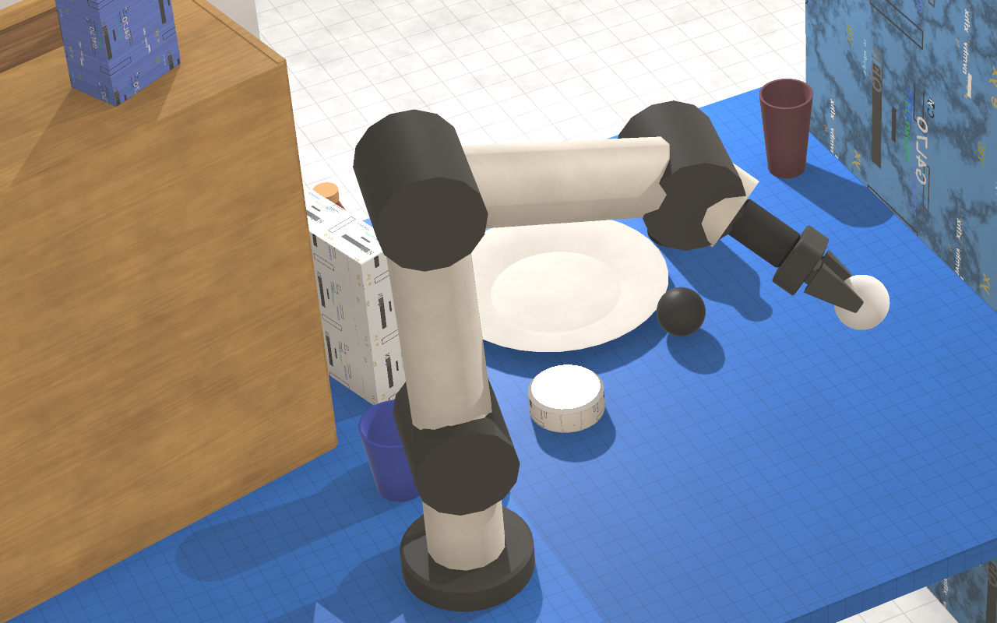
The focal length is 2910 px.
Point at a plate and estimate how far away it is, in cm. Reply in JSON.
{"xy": [565, 284], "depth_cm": 343.9}
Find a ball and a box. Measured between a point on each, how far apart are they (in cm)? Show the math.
Ball: pixel (870, 305), depth ≈ 294.9 cm
Box: pixel (354, 302), depth ≈ 321.2 cm
Difference in the image plane ≈ 53.6 cm
Depth difference = 321.2 - 294.9 = 26.3 cm
Total distance = sqrt(difference in the image plane^2 + depth difference^2) = sqrt(53.6^2 + 26.3^2) = 59.7 cm
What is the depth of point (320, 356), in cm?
315.8
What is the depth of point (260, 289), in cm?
305.5
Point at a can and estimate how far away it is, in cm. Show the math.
Location: (566, 399)
Opposite edges: (529, 401), (603, 396)
Apparent size = sqrt((603 - 529)^2 + (401 - 396)^2) = 74 px
Real size ≈ 8.3 cm
Depth = focal length * real size / apparent size = 2910 * 8.3 / 74 = 326.4 cm
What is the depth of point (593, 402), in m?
3.22
